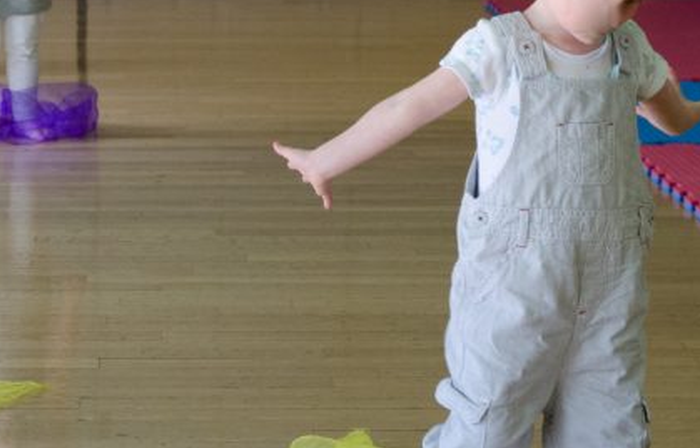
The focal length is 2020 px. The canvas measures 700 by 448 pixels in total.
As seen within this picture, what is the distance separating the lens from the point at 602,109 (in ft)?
7.46

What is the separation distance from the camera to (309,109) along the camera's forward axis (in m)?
5.64

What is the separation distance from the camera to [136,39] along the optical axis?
6954mm

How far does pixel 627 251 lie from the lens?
2.29 meters

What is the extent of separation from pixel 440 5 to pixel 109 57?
1.94 metres

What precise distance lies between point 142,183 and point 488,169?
242 centimetres

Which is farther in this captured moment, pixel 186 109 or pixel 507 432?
pixel 186 109

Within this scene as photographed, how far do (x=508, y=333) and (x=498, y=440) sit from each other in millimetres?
143

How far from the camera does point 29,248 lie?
398 centimetres

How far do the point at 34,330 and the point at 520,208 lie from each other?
4.51 ft

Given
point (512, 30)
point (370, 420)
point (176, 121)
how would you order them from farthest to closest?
1. point (176, 121)
2. point (370, 420)
3. point (512, 30)

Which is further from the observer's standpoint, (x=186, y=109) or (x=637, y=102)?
(x=186, y=109)

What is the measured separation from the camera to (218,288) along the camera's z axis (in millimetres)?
3725

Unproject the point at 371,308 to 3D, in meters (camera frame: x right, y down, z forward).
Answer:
(0.04, 0.15, 3.62)

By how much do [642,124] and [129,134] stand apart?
135cm

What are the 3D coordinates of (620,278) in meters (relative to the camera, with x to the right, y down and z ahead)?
(0.30, 0.06, 2.29)

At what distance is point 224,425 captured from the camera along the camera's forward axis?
297 cm

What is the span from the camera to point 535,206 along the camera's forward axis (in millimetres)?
2265

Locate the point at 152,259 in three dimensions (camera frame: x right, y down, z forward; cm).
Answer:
(-38, 7, 392)

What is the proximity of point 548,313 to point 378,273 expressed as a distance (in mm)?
1610

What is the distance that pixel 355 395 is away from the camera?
313 centimetres

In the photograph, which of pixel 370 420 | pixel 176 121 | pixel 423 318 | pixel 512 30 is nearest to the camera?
pixel 512 30

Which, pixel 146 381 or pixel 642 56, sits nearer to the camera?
pixel 642 56
